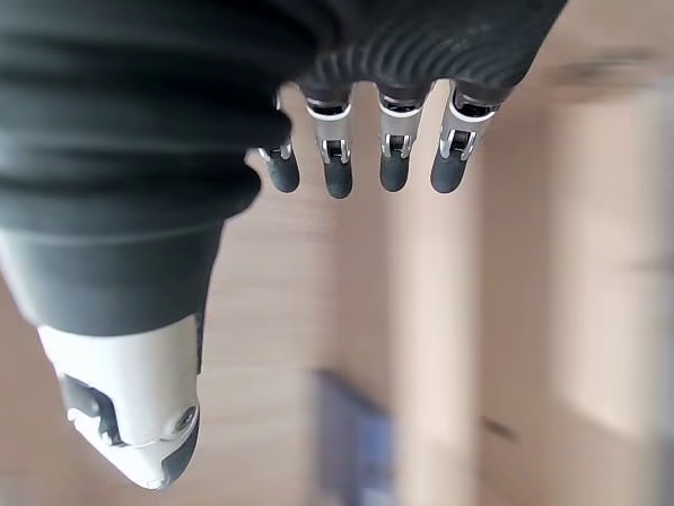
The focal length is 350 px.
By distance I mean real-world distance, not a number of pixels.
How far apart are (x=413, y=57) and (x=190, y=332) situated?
0.225ft

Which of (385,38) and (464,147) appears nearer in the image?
(385,38)

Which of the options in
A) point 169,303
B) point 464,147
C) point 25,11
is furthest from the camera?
point 464,147

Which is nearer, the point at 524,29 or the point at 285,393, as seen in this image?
the point at 524,29

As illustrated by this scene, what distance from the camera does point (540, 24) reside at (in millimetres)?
69

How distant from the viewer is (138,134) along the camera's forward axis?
1.73 inches

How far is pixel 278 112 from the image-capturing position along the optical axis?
0.209 ft

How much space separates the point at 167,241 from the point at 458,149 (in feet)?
0.422

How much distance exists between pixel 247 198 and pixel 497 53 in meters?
0.056

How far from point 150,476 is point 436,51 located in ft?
0.361

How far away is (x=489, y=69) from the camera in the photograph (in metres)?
0.079

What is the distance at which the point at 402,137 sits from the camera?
161 mm

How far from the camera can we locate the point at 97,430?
68mm

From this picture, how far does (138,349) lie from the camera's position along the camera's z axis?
0.061 meters

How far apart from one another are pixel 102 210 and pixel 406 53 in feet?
0.196

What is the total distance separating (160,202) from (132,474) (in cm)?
7.6

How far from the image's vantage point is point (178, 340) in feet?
0.215

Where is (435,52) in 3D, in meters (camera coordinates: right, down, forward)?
(0.019, -0.038, 0.071)

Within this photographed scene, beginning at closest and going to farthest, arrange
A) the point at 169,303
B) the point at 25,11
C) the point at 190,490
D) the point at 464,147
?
the point at 25,11, the point at 169,303, the point at 464,147, the point at 190,490

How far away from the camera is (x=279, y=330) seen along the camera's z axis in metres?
0.650

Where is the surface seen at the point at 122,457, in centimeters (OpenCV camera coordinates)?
(-4.6, 4.4, 7.4)

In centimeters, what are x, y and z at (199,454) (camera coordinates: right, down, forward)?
(-23.4, 34.2, 58.7)

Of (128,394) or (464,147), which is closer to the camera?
(128,394)
